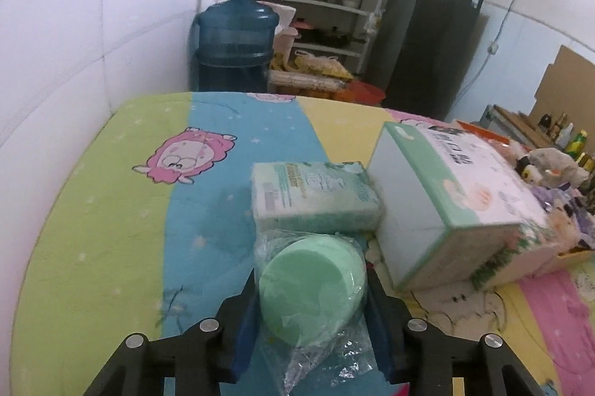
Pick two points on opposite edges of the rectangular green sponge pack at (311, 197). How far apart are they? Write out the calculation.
True span ≈ 7.8 cm
Edge pixels: (251, 196), (379, 199)
Apparent span = √((379 − 251)² + (199 − 196)²) = 128 px
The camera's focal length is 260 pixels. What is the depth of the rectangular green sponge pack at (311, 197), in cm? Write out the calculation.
Depth = focal length × true span / apparent span = 260 × 7.8 / 128 = 15.8 cm
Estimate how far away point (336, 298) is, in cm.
9.2
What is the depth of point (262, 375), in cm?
10.3
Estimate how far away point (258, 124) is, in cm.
25.0
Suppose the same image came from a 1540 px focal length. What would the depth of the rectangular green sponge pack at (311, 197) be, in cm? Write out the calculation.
Depth = focal length × true span / apparent span = 1540 × 7.8 / 128 = 93.8 cm
